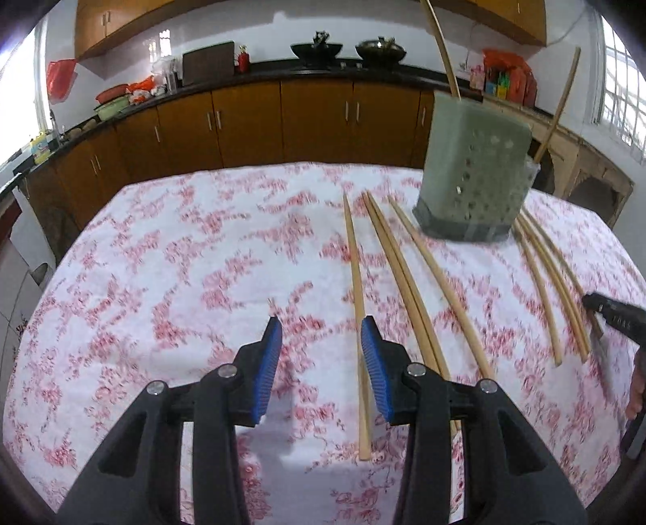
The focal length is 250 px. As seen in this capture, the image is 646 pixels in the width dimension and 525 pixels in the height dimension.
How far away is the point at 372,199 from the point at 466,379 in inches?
8.81

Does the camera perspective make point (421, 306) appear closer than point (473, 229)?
Yes

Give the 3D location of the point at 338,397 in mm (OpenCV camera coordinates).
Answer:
(10, 83, 137)

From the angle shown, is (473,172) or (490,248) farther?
(490,248)

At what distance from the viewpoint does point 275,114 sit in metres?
1.159

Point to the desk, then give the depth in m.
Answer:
(169,250), 0.228 m

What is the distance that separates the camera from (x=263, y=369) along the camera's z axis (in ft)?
0.276

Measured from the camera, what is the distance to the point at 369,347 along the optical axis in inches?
4.05

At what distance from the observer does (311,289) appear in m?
0.198

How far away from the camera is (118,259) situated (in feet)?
0.711

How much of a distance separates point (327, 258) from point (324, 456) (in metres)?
0.161

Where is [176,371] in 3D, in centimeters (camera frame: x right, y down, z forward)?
(-10.3, 7.6, 14.1)

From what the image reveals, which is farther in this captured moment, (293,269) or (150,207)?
(150,207)

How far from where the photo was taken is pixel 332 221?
26.2 centimetres

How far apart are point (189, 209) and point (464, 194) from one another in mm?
321

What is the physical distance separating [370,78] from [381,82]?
6.2 cm

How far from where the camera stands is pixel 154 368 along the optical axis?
139mm

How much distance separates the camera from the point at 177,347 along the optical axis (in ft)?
0.505
